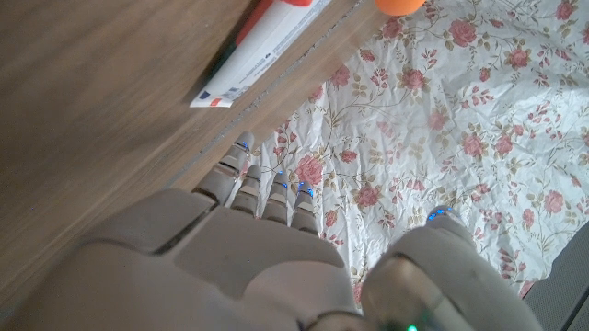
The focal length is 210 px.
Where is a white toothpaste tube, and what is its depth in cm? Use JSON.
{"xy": [285, 19], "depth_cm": 14.3}
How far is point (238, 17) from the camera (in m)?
0.14
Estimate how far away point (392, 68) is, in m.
0.58
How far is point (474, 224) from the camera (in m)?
0.58
